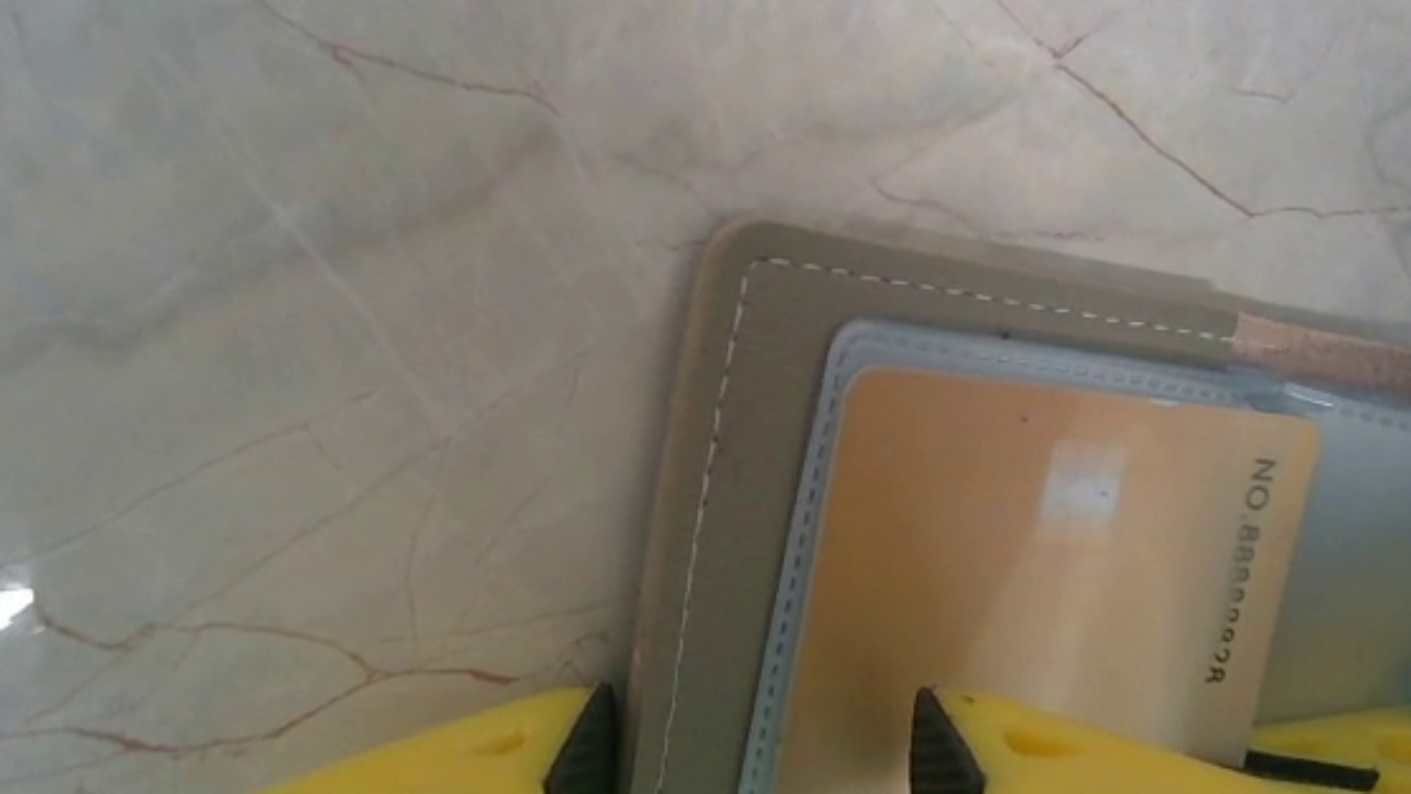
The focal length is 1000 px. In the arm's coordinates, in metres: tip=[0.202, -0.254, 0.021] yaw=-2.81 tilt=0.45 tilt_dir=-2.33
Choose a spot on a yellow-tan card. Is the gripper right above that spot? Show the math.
Yellow-tan card: at (1069, 551)
Going straight down, the gripper lands at: (758, 729)
Error right in the picture ≈ 0.032 m
Error up in the picture ≈ 0.014 m
Picture right, in the arm's axes = (cos(yaw), sin(yaw)) = (cos(-2.81), sin(-2.81)) = (-0.946, -0.326)
Picture up, in the arm's axes = (-sin(yaw), cos(yaw)) = (0.326, -0.946)
Move = error right · picture right + error up · picture up = 0.032 · (-0.946, -0.326) + 0.014 · (0.326, -0.946) = (-0.026, -0.024) m
New position = tip + move = (0.202, -0.254) + (-0.026, -0.024) = (0.176, -0.278) m
Distance to move = √((-0.026)² + (-0.024)²) = 0.035 m
Lined up (within 0.02 m)? 0.035 ≥ 0.02, so no
